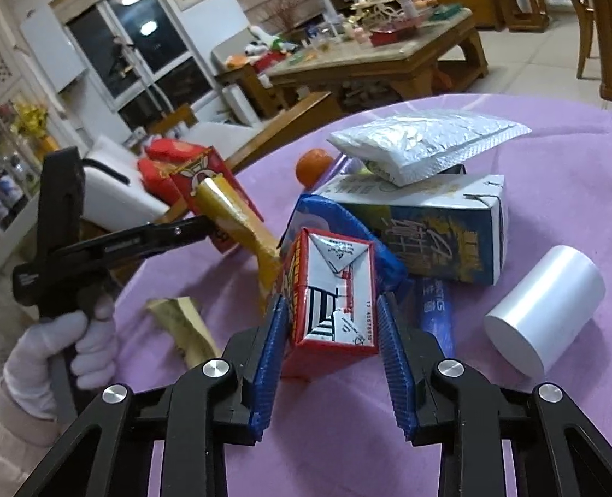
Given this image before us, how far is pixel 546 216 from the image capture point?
0.621 feet

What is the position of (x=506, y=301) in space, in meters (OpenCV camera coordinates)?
(0.090, 0.026, 0.134)

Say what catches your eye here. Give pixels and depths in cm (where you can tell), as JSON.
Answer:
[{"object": "white roll", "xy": [545, 311], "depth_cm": 11.7}, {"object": "blue packet", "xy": [342, 226]}, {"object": "silver foil pouch", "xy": [424, 141], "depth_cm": 17.9}, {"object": "blue-and-white box", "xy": [430, 231], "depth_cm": 17.5}]

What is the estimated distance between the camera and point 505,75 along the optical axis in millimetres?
1667

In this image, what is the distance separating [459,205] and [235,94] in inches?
123.14

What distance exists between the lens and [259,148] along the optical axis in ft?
3.083

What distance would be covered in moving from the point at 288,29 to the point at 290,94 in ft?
5.041

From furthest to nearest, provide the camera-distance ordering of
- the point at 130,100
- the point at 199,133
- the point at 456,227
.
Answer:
the point at 130,100 → the point at 199,133 → the point at 456,227

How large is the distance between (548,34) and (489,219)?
9.788ft

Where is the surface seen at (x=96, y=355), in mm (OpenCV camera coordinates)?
(-164, 85, 219)

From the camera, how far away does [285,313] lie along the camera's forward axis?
0.117 meters

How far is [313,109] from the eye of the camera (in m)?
0.977

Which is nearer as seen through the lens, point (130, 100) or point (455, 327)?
point (455, 327)

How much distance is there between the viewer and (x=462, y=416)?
6.0 cm

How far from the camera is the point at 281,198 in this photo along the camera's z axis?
0.360m

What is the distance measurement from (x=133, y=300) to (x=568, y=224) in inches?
17.15

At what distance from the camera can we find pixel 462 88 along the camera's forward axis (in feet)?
5.477
